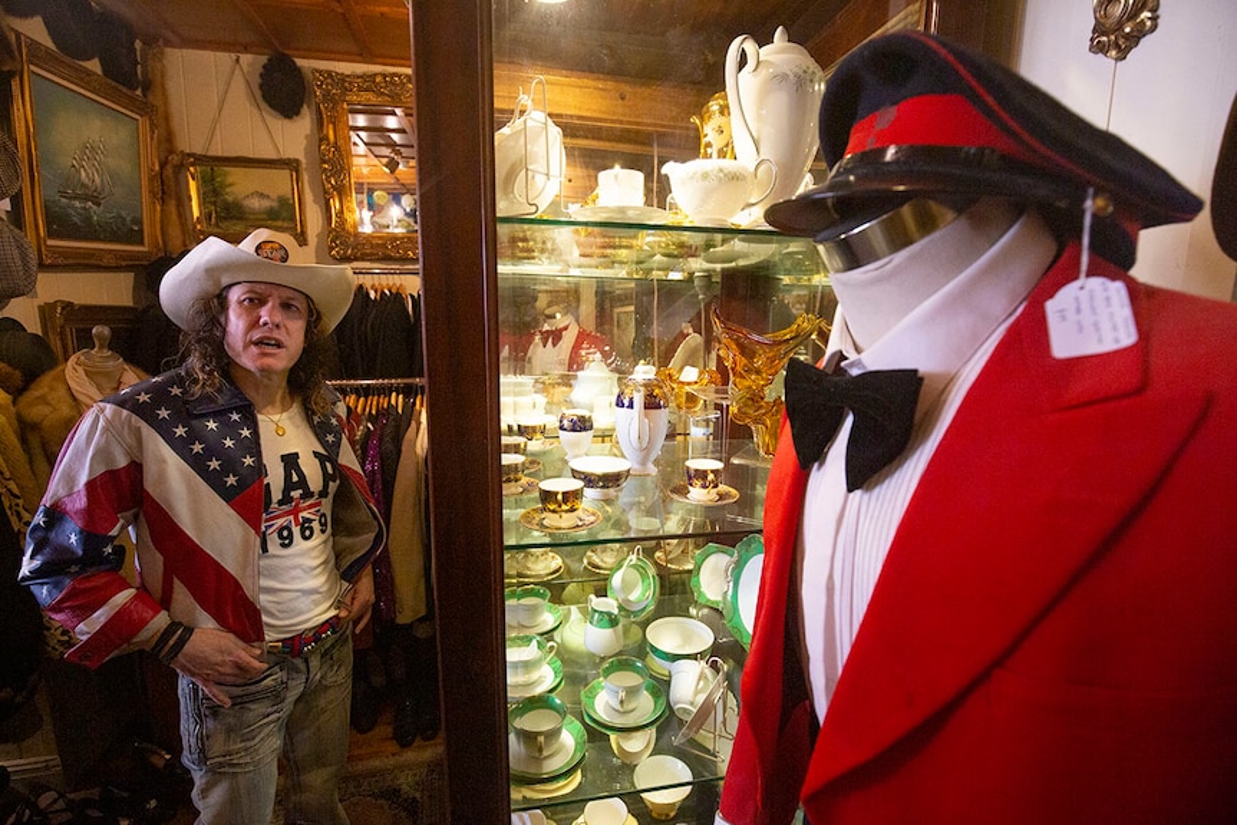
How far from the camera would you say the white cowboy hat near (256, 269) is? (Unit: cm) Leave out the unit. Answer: 116.5
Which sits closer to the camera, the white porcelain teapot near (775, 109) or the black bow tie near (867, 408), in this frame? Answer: black bow tie
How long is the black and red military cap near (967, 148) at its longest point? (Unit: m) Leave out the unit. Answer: 0.271
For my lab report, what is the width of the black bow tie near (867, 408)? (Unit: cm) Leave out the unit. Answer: 10.0
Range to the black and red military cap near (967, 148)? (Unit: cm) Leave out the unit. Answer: 43.8
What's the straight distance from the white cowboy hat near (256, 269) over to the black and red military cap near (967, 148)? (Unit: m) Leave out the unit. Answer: 1.166
